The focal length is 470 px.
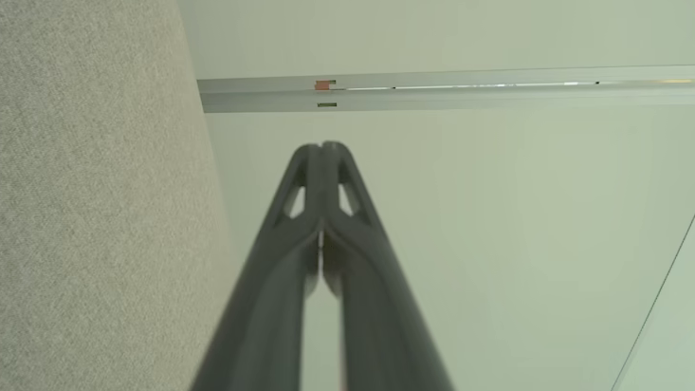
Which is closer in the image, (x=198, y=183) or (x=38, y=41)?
(x=38, y=41)

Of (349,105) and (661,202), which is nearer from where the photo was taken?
(349,105)

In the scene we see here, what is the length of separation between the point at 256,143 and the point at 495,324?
2.290 feet

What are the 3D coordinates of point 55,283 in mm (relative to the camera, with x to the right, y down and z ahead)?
(-148, 45, 227)

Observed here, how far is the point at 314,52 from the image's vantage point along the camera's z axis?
2.416ft

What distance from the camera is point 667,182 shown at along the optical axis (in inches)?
34.47

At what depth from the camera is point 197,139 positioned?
0.442m

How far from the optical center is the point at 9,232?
7.64 inches

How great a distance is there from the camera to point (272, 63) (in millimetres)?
750

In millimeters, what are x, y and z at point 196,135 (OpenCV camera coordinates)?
(-148, -59, 441)

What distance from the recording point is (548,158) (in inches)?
33.45

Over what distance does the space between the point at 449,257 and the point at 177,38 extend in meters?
0.784

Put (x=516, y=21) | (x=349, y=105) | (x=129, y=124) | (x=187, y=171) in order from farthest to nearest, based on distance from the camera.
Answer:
(x=349, y=105) > (x=516, y=21) > (x=187, y=171) > (x=129, y=124)

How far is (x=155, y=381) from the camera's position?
0.351 meters

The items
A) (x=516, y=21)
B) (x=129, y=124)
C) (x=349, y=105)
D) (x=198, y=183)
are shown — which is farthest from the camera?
(x=349, y=105)

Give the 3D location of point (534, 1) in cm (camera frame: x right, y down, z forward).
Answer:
(27.5, -28.5, 67.0)

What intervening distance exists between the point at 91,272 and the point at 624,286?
3.535 ft

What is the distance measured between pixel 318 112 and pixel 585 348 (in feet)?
2.838

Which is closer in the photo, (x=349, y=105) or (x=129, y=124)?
(x=129, y=124)

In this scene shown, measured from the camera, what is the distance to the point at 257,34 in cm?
71.6

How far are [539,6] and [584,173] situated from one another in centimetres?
33.7

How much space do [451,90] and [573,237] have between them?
421mm

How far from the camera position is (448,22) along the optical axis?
69.5cm
